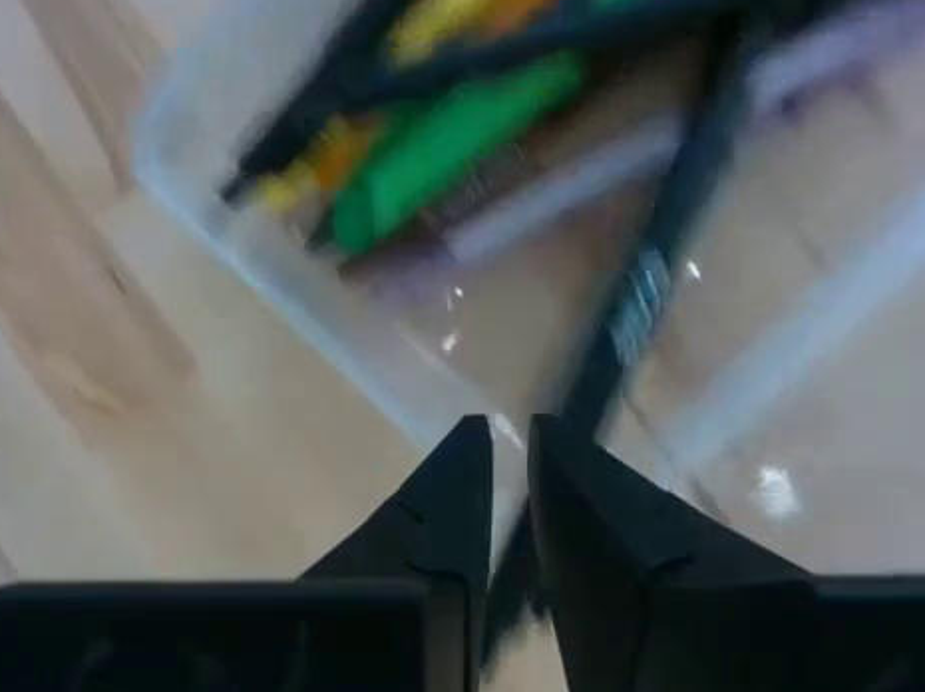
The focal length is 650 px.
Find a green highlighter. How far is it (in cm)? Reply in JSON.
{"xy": [484, 114], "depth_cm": 14.5}
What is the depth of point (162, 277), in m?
0.18
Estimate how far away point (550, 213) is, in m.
0.17
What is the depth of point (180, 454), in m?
0.19
